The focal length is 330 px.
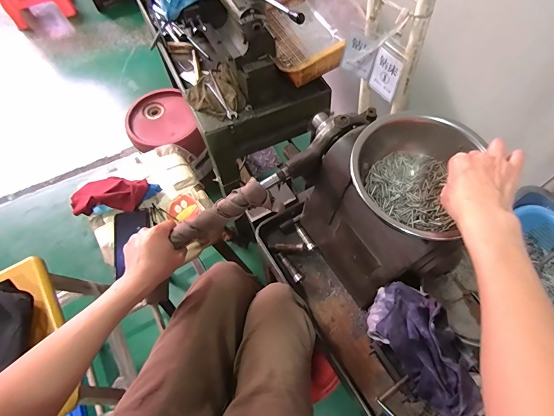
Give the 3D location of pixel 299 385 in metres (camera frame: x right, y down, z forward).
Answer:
(0.033, 0.252, 0.458)

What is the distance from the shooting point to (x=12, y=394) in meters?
0.331

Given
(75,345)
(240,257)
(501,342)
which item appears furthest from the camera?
(240,257)

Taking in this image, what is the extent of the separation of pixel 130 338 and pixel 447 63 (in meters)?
1.367

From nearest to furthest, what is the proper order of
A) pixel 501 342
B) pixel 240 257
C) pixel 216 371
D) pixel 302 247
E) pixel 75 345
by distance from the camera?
pixel 501 342 < pixel 75 345 < pixel 216 371 < pixel 302 247 < pixel 240 257

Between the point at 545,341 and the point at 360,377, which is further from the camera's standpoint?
the point at 360,377

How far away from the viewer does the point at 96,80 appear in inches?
85.89

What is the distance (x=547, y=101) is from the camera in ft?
2.057

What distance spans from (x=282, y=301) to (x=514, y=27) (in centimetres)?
69.9

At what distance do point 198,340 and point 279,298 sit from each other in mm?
137

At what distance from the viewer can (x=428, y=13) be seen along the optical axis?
0.473 meters

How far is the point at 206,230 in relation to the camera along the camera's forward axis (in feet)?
1.650

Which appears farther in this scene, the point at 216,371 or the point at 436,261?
the point at 216,371

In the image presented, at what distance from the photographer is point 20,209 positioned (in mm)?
1645

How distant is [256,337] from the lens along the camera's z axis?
0.500m

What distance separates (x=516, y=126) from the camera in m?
0.701

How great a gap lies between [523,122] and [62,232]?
5.827 feet

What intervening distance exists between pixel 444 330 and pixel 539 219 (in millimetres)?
392

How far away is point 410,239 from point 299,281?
0.957ft

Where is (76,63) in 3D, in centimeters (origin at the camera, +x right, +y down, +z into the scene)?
(-127.1, -91.8, 218.9)

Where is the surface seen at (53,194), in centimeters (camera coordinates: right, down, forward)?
(-109.3, -6.4, 168.2)

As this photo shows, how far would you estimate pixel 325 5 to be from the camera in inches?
38.98

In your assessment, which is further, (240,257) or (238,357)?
(240,257)
